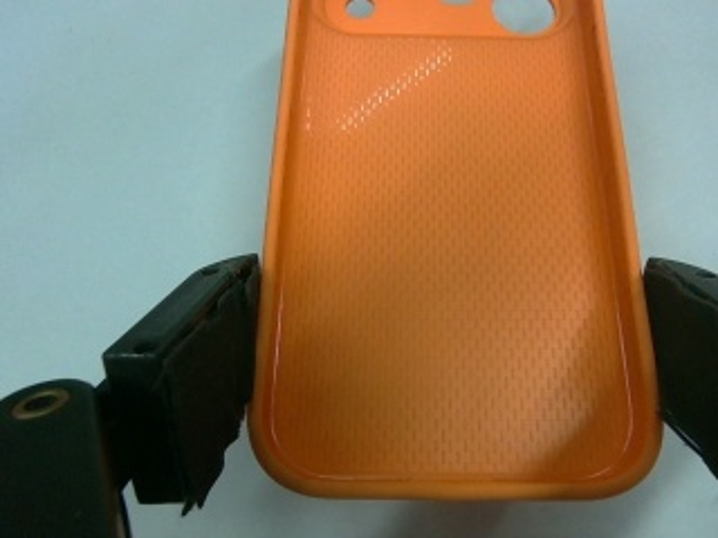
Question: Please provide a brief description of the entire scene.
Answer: An orange phone case with camera cutouts and a finely textured inner surface is positioned between two dark gripper jaws. Behind it is a plain, pale surface, and light reflects from parts of the case.

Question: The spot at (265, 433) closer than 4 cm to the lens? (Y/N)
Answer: N

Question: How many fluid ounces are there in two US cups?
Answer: 16 US fluid ounces

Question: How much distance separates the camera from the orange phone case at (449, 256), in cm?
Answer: 9.5

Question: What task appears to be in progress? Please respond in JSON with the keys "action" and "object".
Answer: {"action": "grasping", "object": "phone case"}

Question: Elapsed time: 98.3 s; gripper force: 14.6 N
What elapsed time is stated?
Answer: 98.3 s

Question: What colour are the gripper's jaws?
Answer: The gripper's jaws are black.

